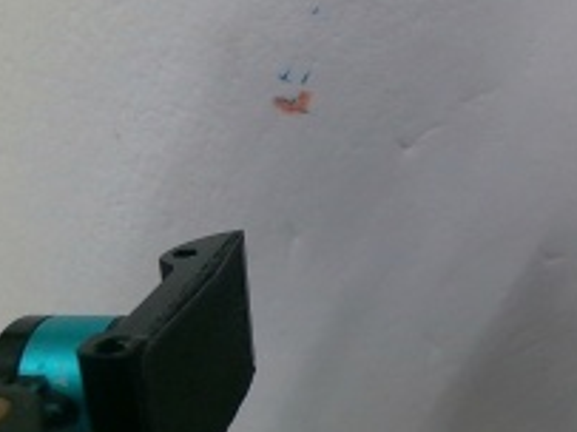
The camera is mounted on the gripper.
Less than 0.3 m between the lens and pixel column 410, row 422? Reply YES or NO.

YES

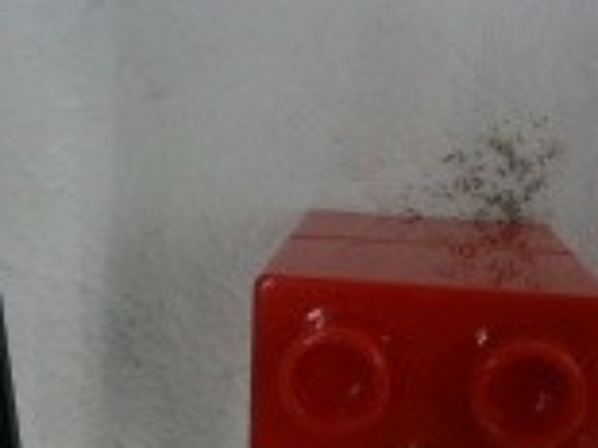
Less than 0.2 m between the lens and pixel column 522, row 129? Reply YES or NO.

YES

